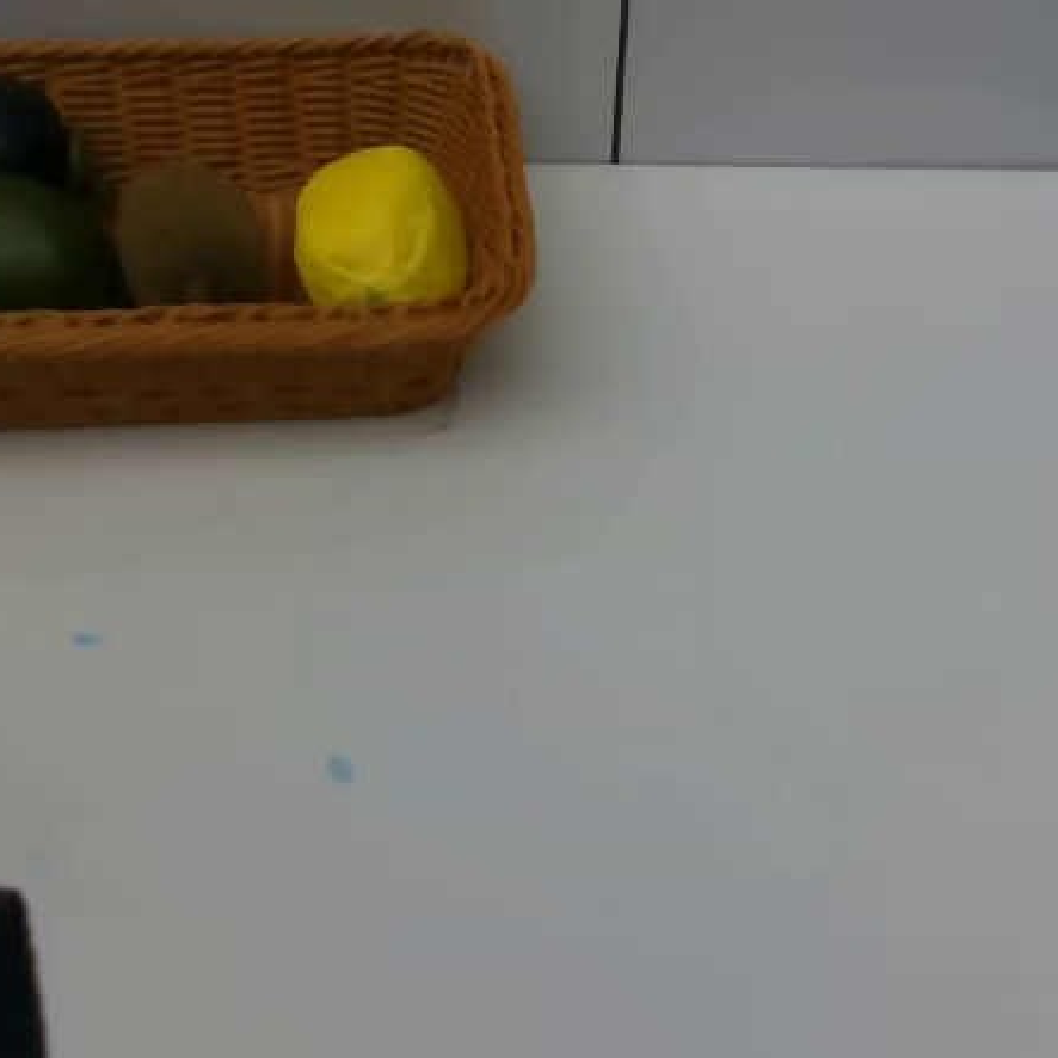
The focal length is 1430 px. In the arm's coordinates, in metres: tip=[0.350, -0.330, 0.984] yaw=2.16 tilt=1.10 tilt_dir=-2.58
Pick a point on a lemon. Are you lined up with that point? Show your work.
Lemon: at (380, 220)
Spot straight below the gripper: below the image
Offset right in the image ≈ -0.046 m
Offset up in the image ≈ 0.335 m
Image right, in the arm's axes = (cos(yaw), sin(yaw)) = (cos(2.16), sin(2.16)) = (-0.556, 0.831)
Image up, in the arm's axes = (-sin(yaw), cos(yaw)) = (-0.831, -0.556)
Move = offset right · image right + offset up · image up = -0.046 · (-0.556, 0.831) + 0.335 · (-0.831, -0.556) = (-0.253, -0.224) m
Goal = tip + move = (0.350, -0.330) + (-0.253, -0.224) = (0.097, -0.554) m
Distance to move = √((-0.253)² + (-0.224)²) = 0.338 m
Lined up (within 0.02 m)? 0.338 ≥ 0.02, so no
